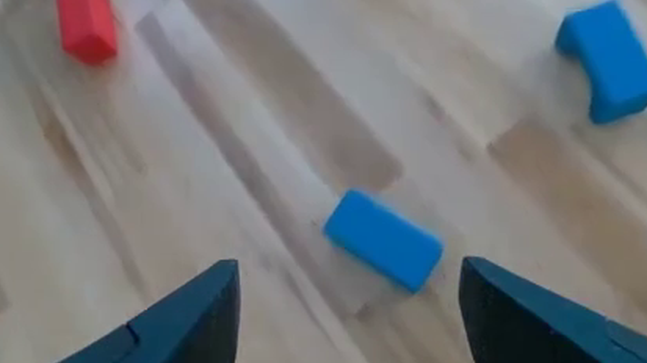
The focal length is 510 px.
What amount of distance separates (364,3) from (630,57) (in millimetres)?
170

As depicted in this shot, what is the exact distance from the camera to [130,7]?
1.324ft

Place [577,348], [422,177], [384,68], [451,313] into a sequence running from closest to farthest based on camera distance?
[577,348]
[451,313]
[422,177]
[384,68]

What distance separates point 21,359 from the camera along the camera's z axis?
328 mm

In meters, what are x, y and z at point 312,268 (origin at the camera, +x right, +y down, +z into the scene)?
(-0.007, 0.053, 0.311)

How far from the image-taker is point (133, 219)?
34.5cm

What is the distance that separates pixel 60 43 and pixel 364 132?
265 millimetres

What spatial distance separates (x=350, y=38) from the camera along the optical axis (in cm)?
35.5

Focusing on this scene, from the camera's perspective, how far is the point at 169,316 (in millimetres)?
77

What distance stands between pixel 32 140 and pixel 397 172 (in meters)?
0.28

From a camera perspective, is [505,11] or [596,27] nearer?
[596,27]

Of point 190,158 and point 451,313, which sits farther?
point 190,158

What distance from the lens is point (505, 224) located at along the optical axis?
0.975 ft

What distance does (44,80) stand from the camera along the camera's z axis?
1.306 feet

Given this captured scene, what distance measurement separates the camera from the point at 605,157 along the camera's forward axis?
29.8cm

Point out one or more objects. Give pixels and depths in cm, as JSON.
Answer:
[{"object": "blue block", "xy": [384, 240], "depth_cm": 27.7}]

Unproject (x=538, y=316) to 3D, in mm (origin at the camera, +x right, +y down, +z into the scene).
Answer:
(32, 21, 77)

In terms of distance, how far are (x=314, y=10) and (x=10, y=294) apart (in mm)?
295
